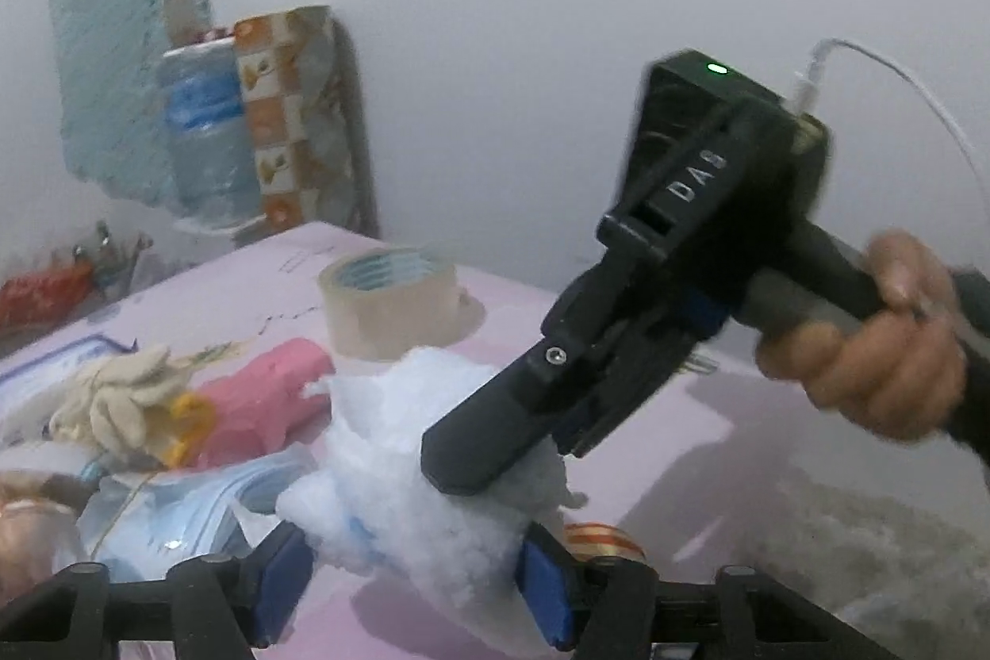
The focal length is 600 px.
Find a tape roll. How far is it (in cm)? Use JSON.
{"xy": [389, 303], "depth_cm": 38.6}
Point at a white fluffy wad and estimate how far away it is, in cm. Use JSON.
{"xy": [413, 497], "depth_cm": 13.7}
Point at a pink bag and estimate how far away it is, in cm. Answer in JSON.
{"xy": [270, 394], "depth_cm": 31.6}
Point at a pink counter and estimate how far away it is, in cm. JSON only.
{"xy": [651, 426], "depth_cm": 31.4}
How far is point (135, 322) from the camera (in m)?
0.522
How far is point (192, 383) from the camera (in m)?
0.410
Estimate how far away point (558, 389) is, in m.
0.137
